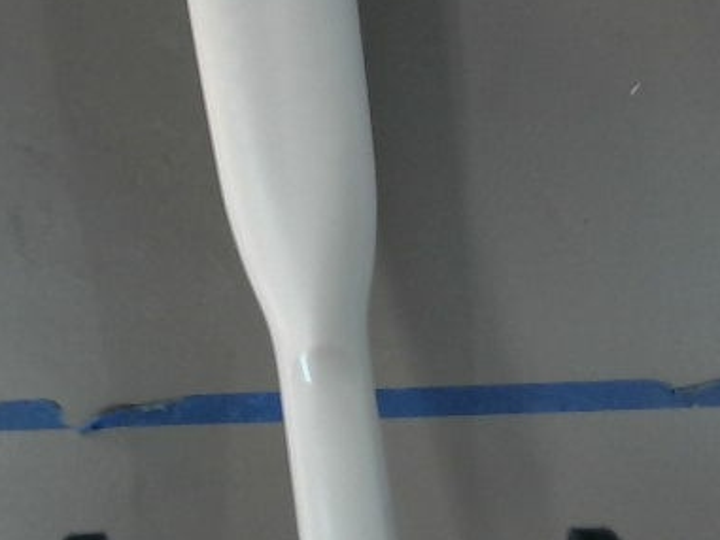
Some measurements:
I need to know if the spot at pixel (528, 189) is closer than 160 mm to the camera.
No
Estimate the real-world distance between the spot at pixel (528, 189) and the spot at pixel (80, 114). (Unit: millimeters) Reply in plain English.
Estimated: 134 mm.
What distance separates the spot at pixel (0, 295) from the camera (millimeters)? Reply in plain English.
Close to 256 mm.
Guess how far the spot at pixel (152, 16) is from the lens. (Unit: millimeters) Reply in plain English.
245 mm.
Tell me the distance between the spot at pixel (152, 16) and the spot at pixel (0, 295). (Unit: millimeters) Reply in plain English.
Close to 95 mm.
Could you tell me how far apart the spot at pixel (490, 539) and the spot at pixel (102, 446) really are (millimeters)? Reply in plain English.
My estimate is 128 mm.
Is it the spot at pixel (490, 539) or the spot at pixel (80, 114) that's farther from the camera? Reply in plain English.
Farther: the spot at pixel (490, 539)
